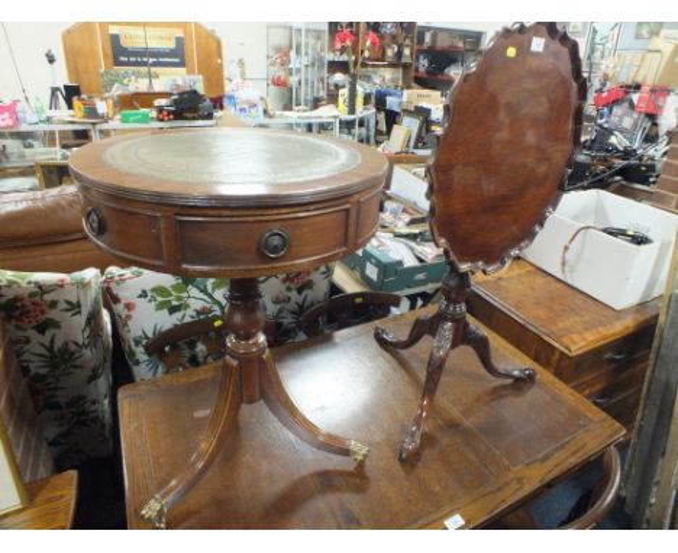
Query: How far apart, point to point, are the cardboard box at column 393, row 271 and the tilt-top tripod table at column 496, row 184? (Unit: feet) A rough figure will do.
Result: Roughly 2 feet
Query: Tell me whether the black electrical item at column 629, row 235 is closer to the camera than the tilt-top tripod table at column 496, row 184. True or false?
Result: False
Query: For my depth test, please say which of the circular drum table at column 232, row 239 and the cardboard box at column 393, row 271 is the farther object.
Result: The cardboard box
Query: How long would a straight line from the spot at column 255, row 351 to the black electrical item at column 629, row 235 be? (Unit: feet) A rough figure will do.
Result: Roughly 4 feet
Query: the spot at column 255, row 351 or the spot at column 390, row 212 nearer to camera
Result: The spot at column 255, row 351
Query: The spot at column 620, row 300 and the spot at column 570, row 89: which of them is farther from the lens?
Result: The spot at column 620, row 300
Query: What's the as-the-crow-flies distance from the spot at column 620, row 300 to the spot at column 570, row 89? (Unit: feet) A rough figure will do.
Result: Roughly 2 feet
